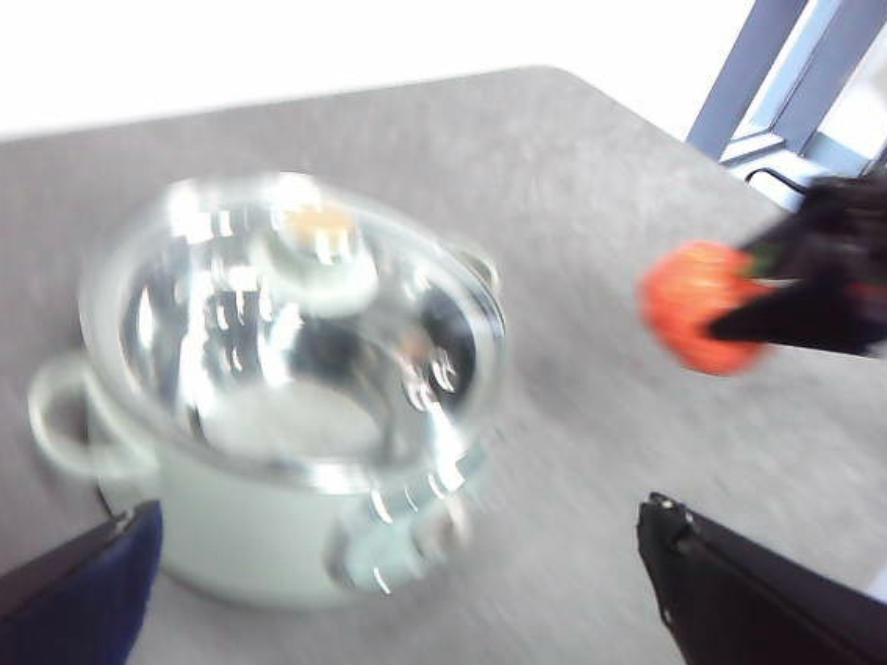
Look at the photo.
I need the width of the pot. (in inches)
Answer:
8.9 inches.
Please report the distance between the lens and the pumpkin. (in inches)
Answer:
16.5 inches.
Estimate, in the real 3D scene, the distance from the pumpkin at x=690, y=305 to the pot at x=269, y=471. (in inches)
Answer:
10.4 inches.
